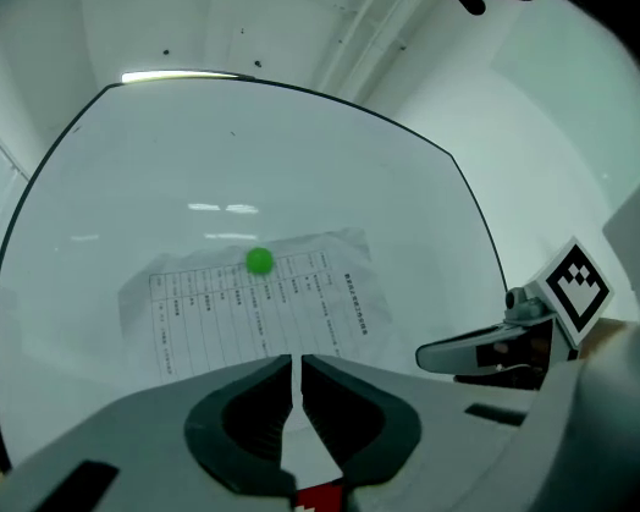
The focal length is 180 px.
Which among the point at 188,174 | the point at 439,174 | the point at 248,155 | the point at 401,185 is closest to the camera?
the point at 188,174

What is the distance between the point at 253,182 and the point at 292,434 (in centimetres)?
31.9

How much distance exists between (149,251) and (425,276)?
16.00 inches

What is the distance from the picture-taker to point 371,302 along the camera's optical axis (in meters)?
0.241

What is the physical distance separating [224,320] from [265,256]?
8.7 centimetres

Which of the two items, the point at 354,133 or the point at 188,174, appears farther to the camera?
the point at 354,133

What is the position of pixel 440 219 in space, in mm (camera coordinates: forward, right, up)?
(398, 282, 87)

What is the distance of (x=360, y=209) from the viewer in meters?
0.301

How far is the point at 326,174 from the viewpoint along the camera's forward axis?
30.4 centimetres

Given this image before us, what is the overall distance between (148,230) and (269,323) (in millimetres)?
185

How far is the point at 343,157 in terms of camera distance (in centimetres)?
34.3

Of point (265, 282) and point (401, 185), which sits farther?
point (401, 185)

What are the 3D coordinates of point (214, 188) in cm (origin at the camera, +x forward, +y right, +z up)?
(21.8, -14.0, 9.3)

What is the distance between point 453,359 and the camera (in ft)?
0.453

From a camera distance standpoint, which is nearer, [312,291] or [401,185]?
[312,291]

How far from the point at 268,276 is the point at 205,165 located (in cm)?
19.3

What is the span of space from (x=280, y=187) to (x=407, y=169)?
1.129 ft

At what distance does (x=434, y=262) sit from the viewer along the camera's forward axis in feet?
1.079

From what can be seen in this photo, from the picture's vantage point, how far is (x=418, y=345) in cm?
24.5

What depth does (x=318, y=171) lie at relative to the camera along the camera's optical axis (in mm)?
299

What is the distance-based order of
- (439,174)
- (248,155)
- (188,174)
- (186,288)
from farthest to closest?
1. (439,174)
2. (248,155)
3. (188,174)
4. (186,288)

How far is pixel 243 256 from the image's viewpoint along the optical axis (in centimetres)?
20.0

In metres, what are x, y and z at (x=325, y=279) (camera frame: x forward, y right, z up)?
(0.228, 0.007, -0.029)
